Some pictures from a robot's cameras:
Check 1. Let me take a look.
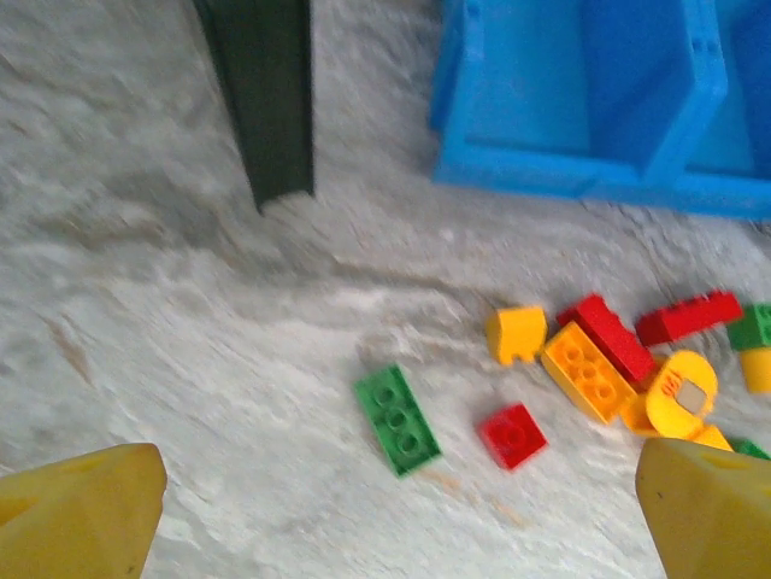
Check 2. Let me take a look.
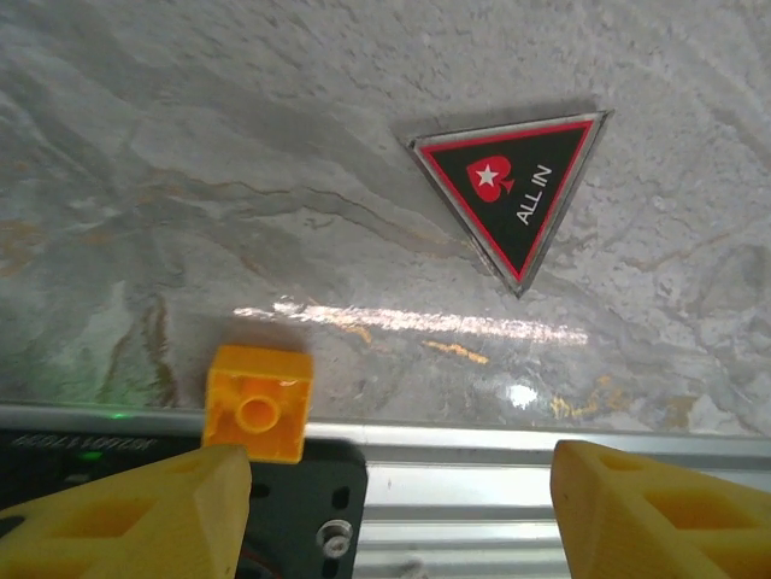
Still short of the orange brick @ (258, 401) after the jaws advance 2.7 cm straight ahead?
Yes

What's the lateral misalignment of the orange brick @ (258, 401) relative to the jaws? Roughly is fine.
5 cm left

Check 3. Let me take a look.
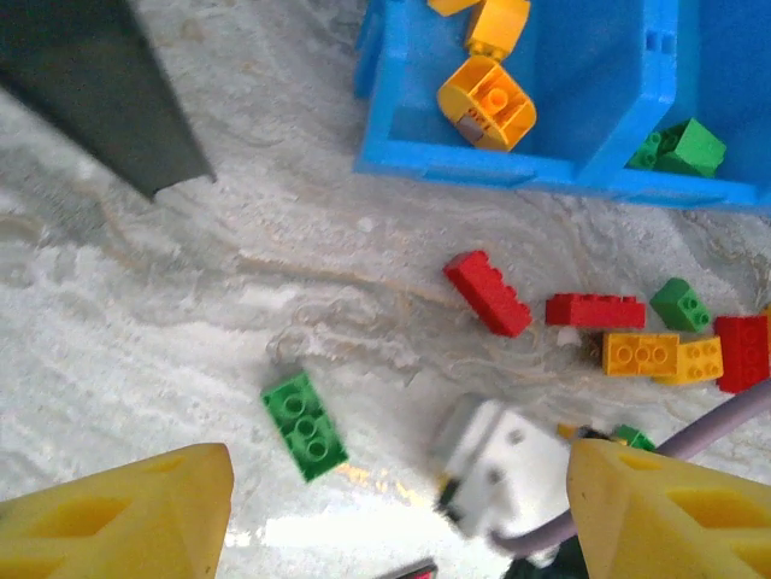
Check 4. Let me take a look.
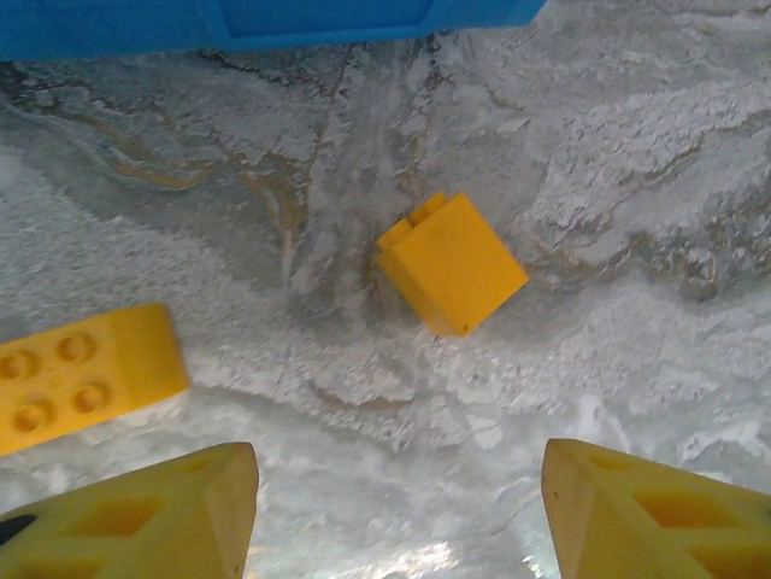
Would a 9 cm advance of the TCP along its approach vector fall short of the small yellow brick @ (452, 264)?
No

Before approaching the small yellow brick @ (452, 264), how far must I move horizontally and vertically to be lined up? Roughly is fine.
2 cm right, then 1 cm up

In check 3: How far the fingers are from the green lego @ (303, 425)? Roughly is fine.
22 cm

